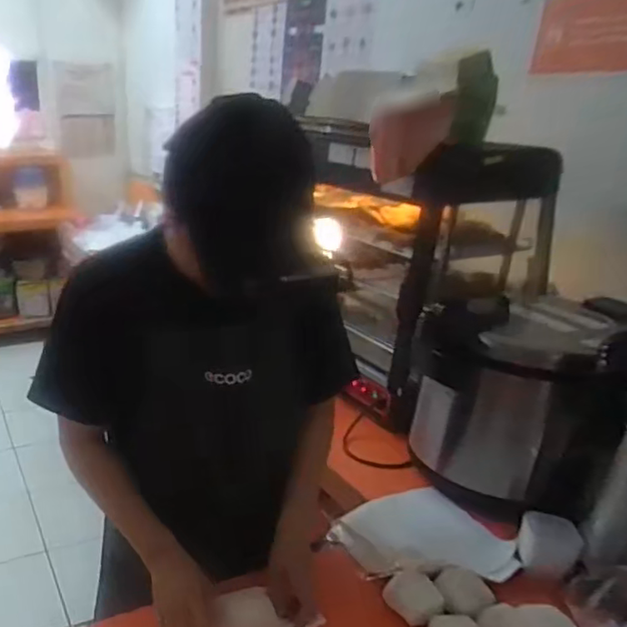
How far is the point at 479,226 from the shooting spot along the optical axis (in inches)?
61.08

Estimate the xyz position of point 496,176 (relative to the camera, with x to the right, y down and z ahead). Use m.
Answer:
(0.379, -0.286, 1.471)

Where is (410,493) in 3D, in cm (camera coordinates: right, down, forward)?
(19.1, 37.5, 125.4)

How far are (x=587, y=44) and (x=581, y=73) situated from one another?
0.057 m

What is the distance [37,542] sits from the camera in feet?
6.664

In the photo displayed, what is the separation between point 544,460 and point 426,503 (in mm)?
237

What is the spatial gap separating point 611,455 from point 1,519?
2119 mm

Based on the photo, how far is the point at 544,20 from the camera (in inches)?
65.30

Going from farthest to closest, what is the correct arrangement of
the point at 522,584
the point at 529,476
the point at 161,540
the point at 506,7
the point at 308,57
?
the point at 308,57
the point at 506,7
the point at 529,476
the point at 522,584
the point at 161,540

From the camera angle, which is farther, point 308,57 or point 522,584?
point 308,57

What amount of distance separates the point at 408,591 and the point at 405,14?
1.706 metres

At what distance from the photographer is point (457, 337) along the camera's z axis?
1.275m

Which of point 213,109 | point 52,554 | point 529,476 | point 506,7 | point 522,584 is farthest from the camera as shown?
point 52,554

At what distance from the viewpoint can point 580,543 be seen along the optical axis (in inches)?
39.67

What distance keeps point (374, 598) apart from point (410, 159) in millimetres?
794

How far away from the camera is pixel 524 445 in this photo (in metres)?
1.177

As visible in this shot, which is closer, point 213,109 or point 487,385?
point 213,109

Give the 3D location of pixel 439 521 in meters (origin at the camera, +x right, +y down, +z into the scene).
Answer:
(0.242, 0.422, 1.224)

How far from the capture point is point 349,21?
7.329ft

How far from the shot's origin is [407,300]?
138.6 cm

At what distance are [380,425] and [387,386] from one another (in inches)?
4.02

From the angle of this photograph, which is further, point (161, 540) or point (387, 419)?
point (387, 419)

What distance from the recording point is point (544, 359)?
1172 mm
